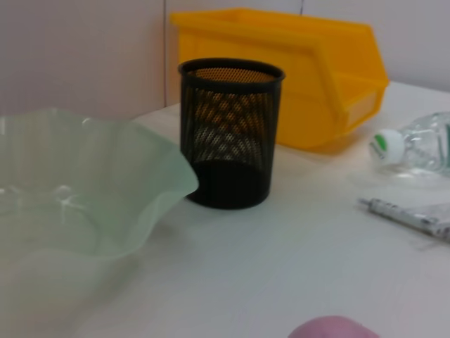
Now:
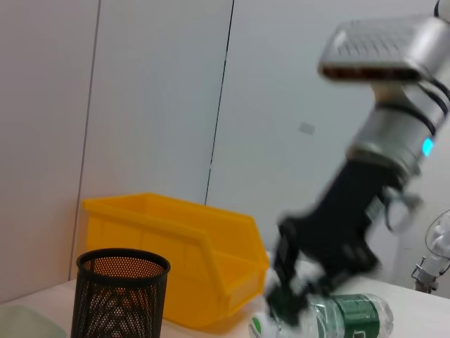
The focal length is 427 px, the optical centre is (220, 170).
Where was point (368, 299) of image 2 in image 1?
out of view
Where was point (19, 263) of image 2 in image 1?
[114, 86]
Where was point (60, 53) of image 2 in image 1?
out of view
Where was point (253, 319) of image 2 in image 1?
[376, 137]
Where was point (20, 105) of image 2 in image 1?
out of view
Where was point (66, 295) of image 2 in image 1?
[165, 119]
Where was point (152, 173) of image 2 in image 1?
out of view
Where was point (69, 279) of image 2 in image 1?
[165, 106]
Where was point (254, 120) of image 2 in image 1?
out of view
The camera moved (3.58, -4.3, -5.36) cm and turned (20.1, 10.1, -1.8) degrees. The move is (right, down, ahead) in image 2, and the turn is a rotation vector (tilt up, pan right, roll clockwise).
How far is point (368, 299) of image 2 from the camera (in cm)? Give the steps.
In image 1: out of view, so can't triangulate
Estimated depth ≈ 51.3 cm
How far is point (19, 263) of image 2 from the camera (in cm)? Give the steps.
In image 1: (114, 86)
Lens distortion: small
With the camera's turn undone = (114, 86) rotated by (-20.1, -10.1, 1.8) degrees = (31, 233)
Shift in y = 233 - 263 = -30 px
Pixels from centre = 233 - 170 = 63 px
Depth = (focal length × move down - pixels from centre × move ahead) / shift = (427 × (-4.3) - 63 × (-5.36)) / (-30) = (-1836.1 - (-337.68)) / (-30) = -1498.42 / (-30) = 49.9 cm
